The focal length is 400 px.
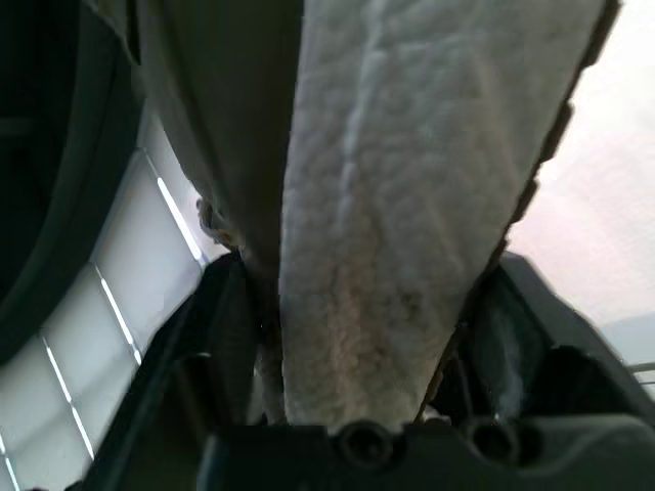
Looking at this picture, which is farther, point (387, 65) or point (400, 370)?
point (400, 370)

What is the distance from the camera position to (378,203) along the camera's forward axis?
66mm

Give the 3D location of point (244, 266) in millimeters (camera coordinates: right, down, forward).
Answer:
(-17, 4, 84)

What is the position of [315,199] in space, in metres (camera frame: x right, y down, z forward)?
(-0.002, -0.008, 0.066)

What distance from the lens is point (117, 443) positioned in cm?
6.1

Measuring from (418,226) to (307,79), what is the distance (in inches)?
1.18

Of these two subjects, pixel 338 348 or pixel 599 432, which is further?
pixel 338 348

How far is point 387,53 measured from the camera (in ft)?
0.205

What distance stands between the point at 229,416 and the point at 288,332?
19 mm

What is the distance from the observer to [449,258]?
7.2 cm

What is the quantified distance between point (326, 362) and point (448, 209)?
0.041 meters

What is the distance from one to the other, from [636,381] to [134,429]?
0.082 metres

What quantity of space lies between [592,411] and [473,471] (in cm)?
3.1

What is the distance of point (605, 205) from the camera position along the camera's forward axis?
0.705 metres

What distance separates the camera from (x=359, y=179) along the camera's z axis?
64 millimetres

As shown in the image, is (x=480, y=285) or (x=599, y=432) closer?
(x=599, y=432)

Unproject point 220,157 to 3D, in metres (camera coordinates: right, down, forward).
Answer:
(-0.019, -0.016, 0.071)

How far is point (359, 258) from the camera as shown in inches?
2.79

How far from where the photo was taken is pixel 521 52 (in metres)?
0.066

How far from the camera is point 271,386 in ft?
0.326
